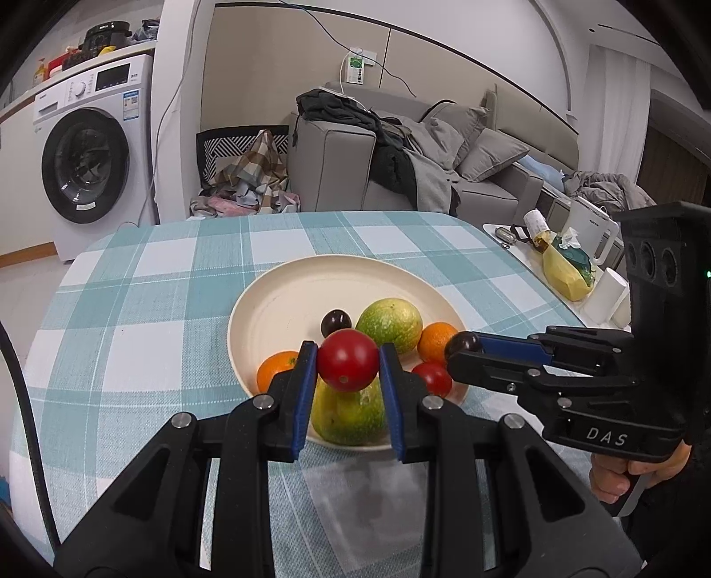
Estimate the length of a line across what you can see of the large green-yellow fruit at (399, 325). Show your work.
True size ≈ 4.6 cm
Endpoints: (364, 310), (420, 335)
Size in pixels = √((420 - 364)² + (335 - 310)²) = 61 px
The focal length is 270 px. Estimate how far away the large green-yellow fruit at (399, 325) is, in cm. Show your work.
Depth = focal length · true size / size in pixels = 270 · 4.6 / 61 = 20.4 cm
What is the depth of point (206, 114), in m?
1.04
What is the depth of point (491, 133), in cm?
118.3
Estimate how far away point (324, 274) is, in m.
0.28
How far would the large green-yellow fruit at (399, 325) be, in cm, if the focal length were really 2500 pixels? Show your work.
Depth = focal length · true size / size in pixels = 2500 · 4.6 / 61 = 188.5 cm
